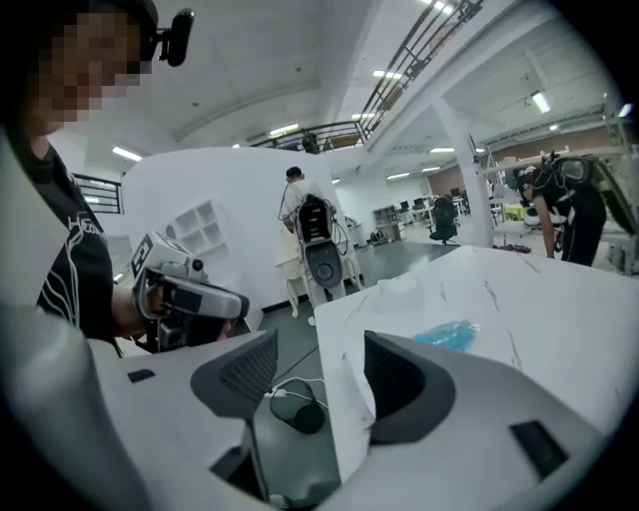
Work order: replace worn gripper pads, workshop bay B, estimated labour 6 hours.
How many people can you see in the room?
I can see three people.
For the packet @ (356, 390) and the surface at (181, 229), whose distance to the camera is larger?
surface at (181, 229)
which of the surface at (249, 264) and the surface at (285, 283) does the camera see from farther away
surface at (249, 264)
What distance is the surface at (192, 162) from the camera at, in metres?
1.71
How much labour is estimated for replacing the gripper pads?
The estimated labour is 6 hours.
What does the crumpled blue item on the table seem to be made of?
It seems to be made of thin, see-through plastic.
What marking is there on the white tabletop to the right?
The white tabletop has thin brownish-grey veins, like marble.
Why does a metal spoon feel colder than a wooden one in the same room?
Metal conducts heat away from your hand faster than wood does, so it feels colder even at the same temperature.
